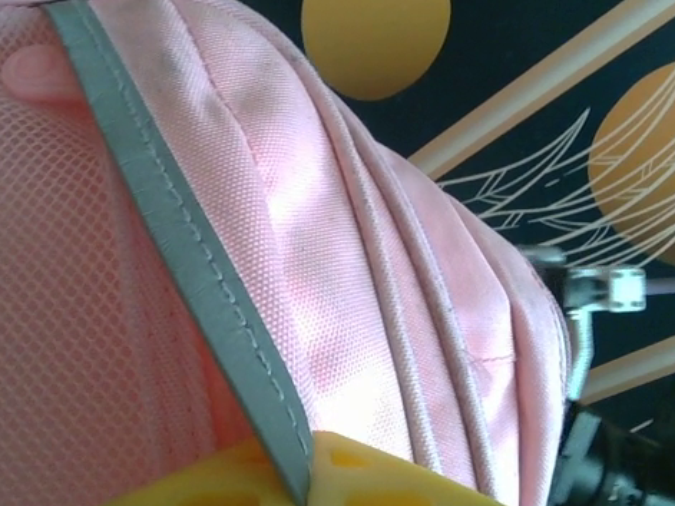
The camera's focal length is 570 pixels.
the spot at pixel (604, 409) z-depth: 0.753 metres.
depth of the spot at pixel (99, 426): 0.102 metres.
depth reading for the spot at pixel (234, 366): 0.076 metres.
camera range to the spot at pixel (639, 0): 0.578 metres.
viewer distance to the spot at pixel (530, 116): 0.653 metres.
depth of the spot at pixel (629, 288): 0.279 metres.
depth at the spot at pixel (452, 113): 0.681 metres.
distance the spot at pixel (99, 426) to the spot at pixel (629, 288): 0.255 metres.
